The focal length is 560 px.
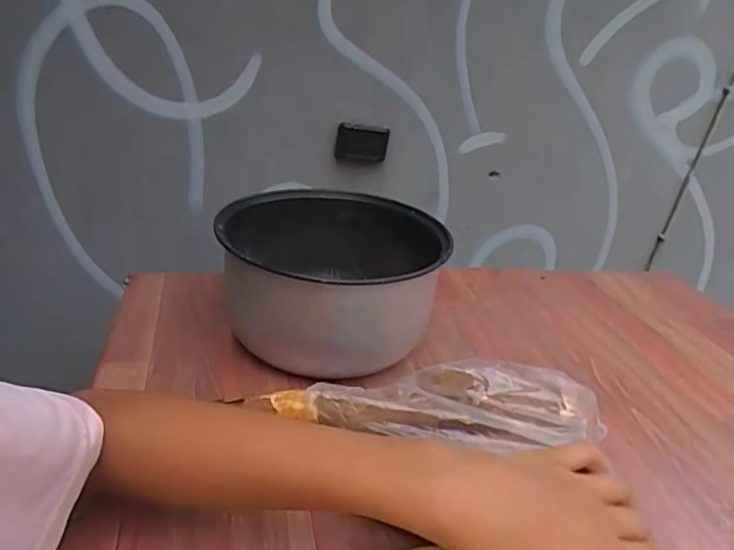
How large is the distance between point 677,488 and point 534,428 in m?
0.16

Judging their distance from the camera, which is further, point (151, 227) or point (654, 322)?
point (151, 227)

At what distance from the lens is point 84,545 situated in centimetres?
36.0

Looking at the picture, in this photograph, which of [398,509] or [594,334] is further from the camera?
[594,334]

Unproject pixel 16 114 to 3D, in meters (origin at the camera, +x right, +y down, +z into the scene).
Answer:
(-0.722, -0.330, 1.115)

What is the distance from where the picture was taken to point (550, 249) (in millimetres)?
1023

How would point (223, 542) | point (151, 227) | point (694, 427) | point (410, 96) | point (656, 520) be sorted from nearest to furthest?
point (223, 542)
point (656, 520)
point (694, 427)
point (410, 96)
point (151, 227)

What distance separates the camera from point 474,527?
285mm

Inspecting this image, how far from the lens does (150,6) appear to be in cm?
92.1

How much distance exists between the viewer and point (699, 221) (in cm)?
107.6

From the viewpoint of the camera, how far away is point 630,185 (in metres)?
1.03

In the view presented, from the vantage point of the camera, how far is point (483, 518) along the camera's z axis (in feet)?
0.93

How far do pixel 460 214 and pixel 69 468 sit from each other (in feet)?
2.68

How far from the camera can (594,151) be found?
0.95 m

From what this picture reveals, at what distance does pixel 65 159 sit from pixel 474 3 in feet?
2.78

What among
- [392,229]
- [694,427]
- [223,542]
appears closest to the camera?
[223,542]

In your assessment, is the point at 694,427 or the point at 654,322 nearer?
the point at 694,427

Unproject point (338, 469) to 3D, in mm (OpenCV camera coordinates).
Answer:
(-16, 106, 307)

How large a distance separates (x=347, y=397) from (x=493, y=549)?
0.14m

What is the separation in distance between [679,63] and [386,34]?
455mm

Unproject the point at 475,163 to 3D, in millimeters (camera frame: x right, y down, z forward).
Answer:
(179, -186, 956)

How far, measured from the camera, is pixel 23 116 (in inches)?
43.19

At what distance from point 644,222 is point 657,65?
0.949 ft
